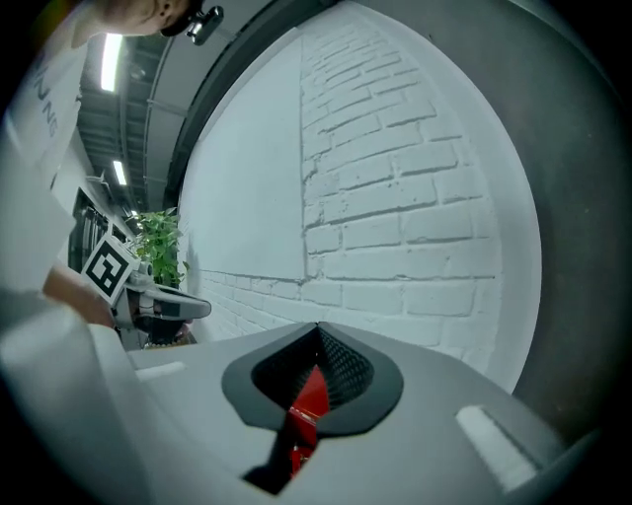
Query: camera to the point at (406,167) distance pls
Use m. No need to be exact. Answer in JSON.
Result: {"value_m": 0.23}
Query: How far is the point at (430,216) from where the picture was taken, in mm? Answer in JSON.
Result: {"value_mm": 215}
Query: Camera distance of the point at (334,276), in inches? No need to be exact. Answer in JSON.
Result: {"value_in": 13}
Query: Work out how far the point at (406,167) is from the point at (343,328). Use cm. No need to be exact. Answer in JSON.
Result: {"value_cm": 29}
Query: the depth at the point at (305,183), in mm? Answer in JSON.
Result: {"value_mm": 371}
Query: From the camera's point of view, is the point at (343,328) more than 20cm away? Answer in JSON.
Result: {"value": false}
